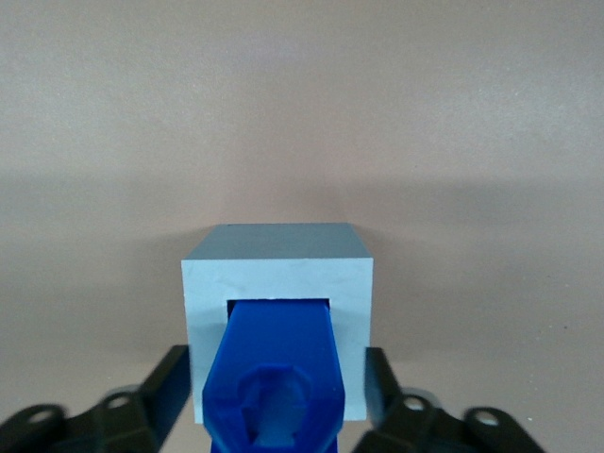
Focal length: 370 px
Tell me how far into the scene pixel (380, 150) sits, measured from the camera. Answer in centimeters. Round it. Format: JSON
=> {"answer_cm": 24}
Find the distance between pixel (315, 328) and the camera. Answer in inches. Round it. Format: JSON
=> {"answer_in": 6}
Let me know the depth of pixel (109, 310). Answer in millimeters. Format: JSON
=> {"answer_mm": 257}
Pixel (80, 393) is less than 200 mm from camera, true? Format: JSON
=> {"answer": false}
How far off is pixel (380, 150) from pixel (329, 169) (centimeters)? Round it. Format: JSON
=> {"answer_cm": 4}
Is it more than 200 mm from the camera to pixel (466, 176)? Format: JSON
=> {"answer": true}
